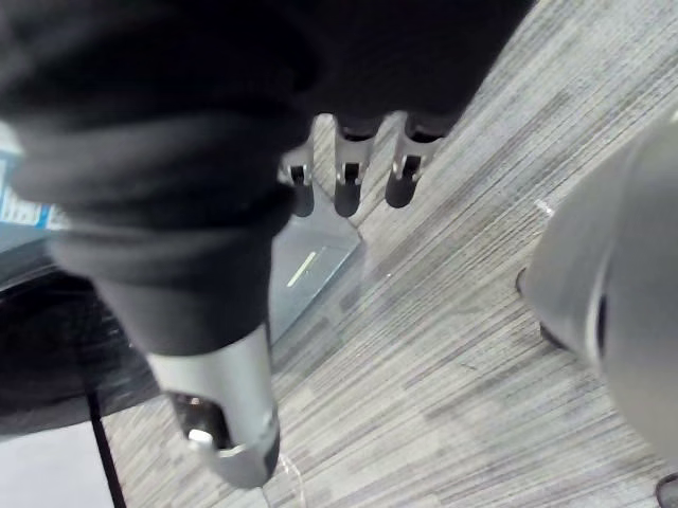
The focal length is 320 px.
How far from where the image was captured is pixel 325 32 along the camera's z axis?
0.047m

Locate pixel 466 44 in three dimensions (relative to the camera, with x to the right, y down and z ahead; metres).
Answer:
(0.026, -0.042, 0.060)

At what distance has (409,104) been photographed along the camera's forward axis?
71 millimetres

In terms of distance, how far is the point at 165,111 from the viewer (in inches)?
1.59

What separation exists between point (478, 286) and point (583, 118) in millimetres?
305

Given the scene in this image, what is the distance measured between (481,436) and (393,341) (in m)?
0.221

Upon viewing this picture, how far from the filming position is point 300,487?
789mm

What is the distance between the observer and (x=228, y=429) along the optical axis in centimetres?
6.5

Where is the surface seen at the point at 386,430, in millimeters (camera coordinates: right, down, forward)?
(116, 340, 661)

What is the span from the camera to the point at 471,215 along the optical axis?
1.908 ft

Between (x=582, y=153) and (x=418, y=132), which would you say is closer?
(x=418, y=132)

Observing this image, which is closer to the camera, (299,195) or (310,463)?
(299,195)

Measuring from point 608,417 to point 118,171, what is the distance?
648 millimetres

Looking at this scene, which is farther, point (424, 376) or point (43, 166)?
point (424, 376)

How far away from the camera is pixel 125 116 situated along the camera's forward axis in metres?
0.040

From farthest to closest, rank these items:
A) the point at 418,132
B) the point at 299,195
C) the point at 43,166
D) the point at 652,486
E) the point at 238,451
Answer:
the point at 652,486 → the point at 299,195 → the point at 418,132 → the point at 238,451 → the point at 43,166

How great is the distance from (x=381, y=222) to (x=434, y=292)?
0.186 m

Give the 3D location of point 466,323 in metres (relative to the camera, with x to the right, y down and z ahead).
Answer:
(0.248, 0.104, 0.579)

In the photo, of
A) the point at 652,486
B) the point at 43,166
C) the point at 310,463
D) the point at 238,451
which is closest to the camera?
the point at 43,166

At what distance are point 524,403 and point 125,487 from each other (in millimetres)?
1651

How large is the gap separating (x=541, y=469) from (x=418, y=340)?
0.272 m

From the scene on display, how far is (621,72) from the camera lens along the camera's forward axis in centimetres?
46.2

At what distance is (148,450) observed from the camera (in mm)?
1260
